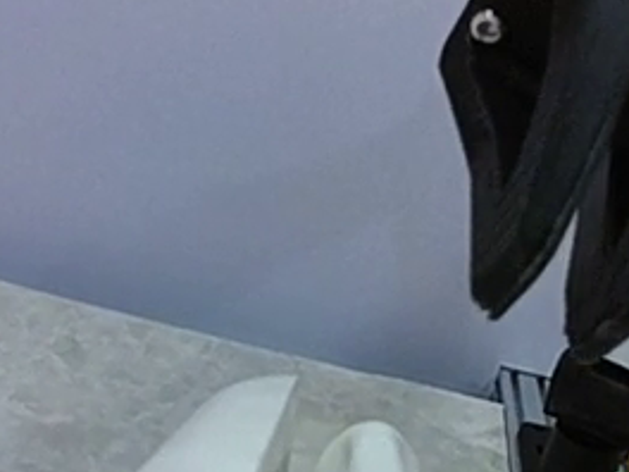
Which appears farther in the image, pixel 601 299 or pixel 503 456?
pixel 503 456

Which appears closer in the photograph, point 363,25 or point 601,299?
point 601,299

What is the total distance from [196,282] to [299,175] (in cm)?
15.7

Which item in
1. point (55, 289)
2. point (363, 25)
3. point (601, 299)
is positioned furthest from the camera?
point (55, 289)

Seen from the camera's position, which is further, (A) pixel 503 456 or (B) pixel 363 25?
(B) pixel 363 25

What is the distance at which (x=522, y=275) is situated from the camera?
0.093m

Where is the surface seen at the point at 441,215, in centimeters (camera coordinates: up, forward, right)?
(2.0, 76.5, 12.1)

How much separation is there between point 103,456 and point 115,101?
0.371m

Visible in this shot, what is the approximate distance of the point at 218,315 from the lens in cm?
83.4

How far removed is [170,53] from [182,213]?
6.28 inches

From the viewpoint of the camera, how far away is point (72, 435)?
1.901 ft

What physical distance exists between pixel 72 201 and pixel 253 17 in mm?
271

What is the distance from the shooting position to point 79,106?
31.30 inches

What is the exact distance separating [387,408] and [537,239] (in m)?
0.634

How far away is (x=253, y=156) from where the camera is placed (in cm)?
77.9

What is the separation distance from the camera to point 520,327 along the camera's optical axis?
788 millimetres

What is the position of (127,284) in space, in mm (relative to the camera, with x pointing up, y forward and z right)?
(-50, 842, -198)

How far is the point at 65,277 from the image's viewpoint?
0.853 m

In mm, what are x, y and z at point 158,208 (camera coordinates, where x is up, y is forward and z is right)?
(28, 811, -158)

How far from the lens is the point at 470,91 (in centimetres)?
14.0

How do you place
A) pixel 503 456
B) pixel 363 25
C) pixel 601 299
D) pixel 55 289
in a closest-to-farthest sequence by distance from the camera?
pixel 601 299 < pixel 503 456 < pixel 363 25 < pixel 55 289

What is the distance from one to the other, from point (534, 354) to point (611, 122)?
732mm

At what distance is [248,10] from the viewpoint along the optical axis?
0.740 metres
